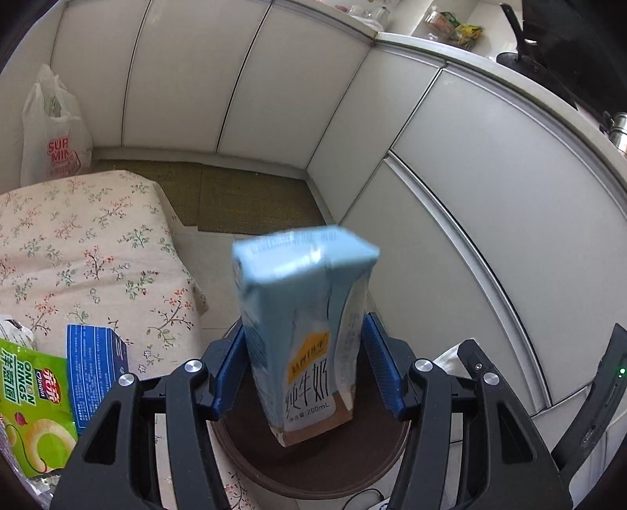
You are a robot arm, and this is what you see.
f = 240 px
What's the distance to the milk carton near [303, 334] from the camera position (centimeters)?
Maybe 9.1 cm.
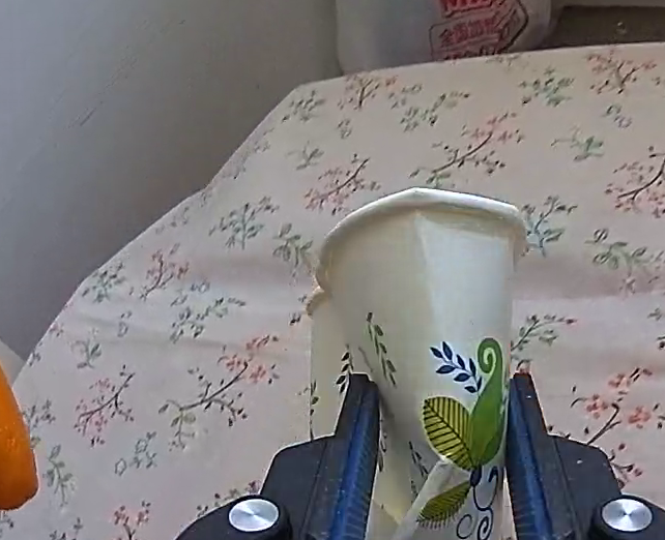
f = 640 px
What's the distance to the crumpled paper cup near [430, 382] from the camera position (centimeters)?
Maybe 9.6 cm.
